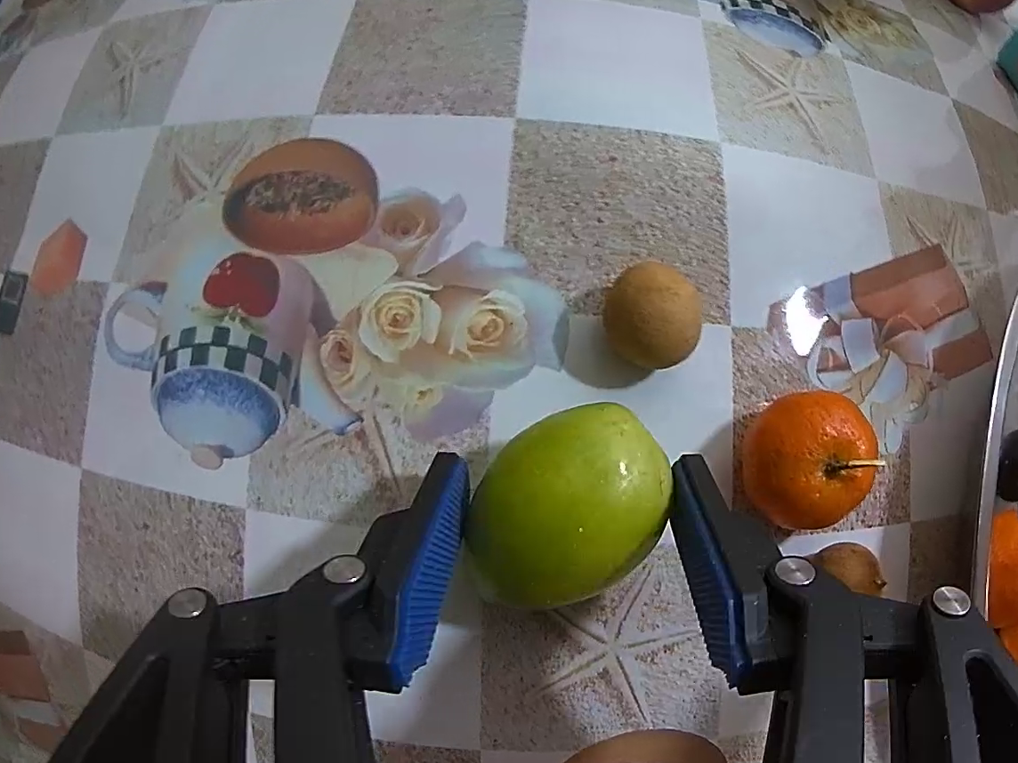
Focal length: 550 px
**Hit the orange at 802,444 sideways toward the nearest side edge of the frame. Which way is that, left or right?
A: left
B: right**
B

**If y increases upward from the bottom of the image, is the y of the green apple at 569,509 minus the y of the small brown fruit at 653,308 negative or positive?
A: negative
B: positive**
A

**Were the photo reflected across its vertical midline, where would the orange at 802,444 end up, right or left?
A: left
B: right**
A

